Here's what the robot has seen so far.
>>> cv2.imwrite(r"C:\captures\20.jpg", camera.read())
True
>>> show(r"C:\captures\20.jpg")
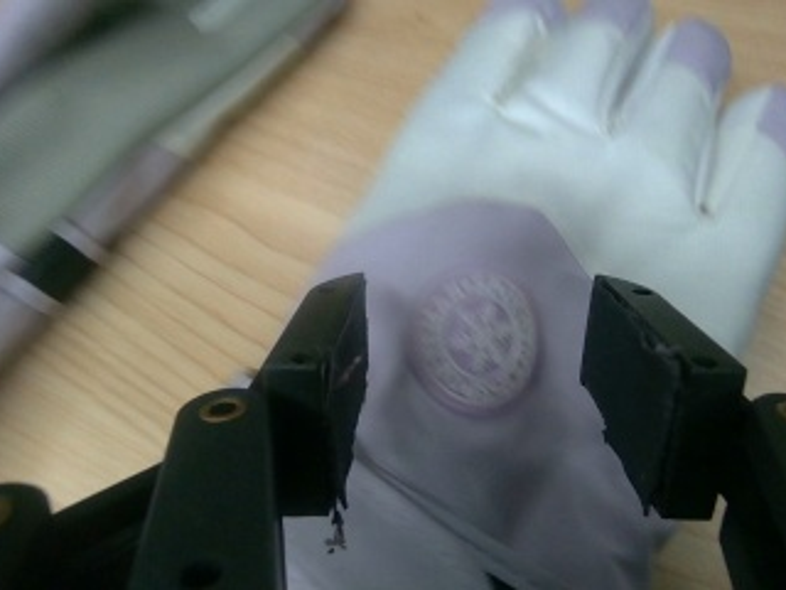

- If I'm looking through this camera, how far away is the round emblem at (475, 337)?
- Close to 140 mm.
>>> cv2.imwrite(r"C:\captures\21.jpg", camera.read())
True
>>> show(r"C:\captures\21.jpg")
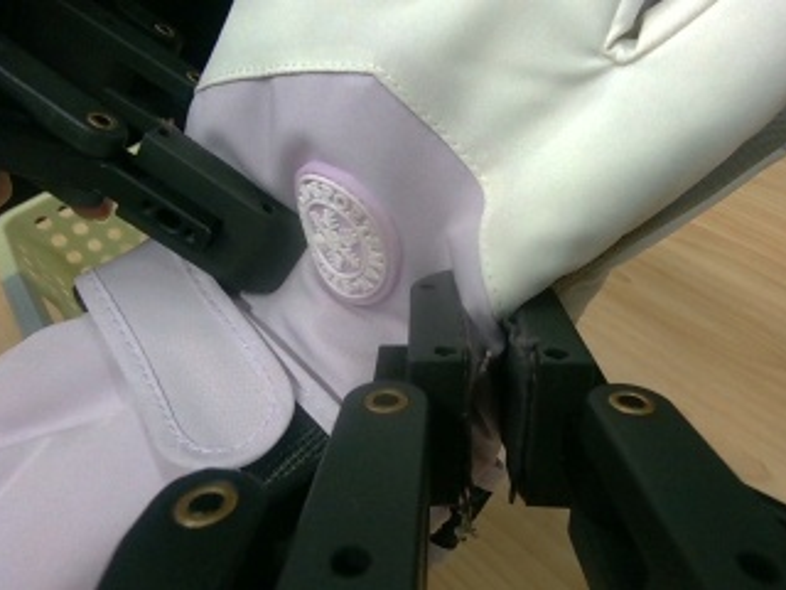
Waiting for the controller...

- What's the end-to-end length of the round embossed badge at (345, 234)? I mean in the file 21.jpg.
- Best guess, 30 mm.
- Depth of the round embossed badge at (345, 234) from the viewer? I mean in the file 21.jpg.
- Depth: 108 mm.
